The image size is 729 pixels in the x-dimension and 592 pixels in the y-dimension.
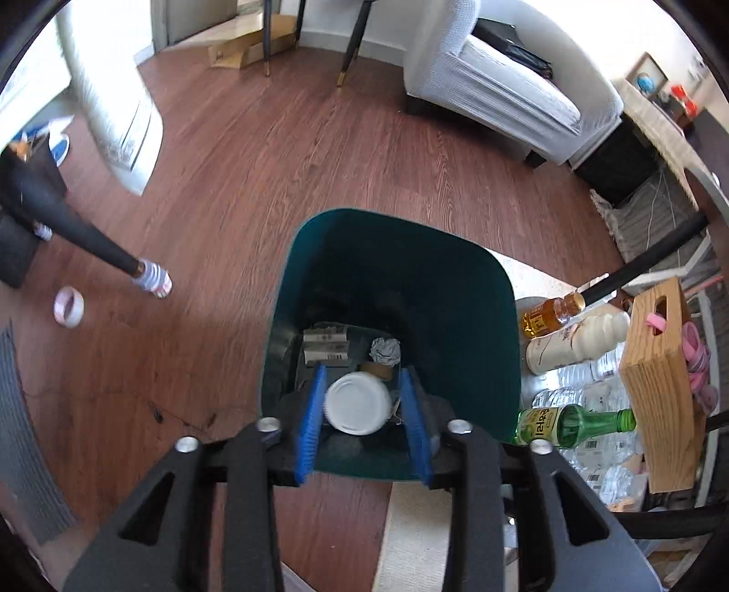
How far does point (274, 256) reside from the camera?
51.5cm

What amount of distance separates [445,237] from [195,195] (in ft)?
1.841

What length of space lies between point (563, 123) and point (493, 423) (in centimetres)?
97.2

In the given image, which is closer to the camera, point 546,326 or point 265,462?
point 265,462

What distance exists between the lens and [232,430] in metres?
0.387

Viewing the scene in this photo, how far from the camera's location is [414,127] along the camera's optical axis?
787 mm

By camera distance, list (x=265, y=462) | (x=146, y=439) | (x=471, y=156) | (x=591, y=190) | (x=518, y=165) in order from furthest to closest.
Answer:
(x=591, y=190) > (x=518, y=165) > (x=471, y=156) > (x=146, y=439) > (x=265, y=462)

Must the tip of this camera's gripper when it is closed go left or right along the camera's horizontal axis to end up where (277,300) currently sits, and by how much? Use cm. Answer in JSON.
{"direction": "left", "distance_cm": 6.0}

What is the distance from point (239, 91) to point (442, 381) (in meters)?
1.055

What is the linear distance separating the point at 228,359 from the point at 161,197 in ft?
1.404

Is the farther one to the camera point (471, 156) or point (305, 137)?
point (471, 156)

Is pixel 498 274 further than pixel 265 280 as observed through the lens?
No

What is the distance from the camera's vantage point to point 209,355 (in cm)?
42.3

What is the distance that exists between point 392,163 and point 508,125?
0.452 m

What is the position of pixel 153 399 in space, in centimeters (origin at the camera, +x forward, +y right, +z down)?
(36.7, -36.4, 17.0)

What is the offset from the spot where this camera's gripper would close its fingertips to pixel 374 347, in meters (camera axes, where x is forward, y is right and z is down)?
(0.342, 0.021, 0.043)

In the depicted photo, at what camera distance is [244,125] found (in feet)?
2.087

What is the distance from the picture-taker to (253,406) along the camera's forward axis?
41.1 centimetres

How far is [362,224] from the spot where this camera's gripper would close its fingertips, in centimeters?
16.9

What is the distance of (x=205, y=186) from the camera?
538 mm

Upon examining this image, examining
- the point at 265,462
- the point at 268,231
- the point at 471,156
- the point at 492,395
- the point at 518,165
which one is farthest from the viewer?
the point at 518,165

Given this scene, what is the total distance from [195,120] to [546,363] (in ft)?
3.490

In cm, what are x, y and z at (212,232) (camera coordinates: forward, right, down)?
(50.3, -30.8, -14.3)

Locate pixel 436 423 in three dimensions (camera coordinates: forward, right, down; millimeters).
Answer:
(81, 24, 39)

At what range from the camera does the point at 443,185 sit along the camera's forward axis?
0.700 m

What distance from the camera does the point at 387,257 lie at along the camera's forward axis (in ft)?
1.012

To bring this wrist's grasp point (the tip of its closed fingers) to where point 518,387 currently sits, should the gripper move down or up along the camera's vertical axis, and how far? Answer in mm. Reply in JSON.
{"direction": "down", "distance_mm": 43}
